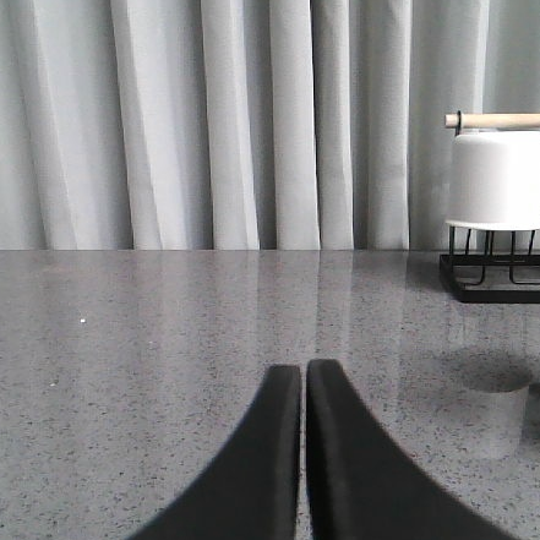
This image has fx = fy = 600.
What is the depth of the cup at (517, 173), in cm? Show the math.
Actual size: about 8.6 cm
Edge pixels: (517, 131), (517, 229)
Size in the image = 229 - 131 = 98 px
Depth = focal length * actual size / size in the image = 600 * 8.6 / 98 = 52.7 cm
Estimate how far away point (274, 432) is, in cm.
8.7
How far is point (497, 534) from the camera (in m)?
0.063
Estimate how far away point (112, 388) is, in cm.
41.6
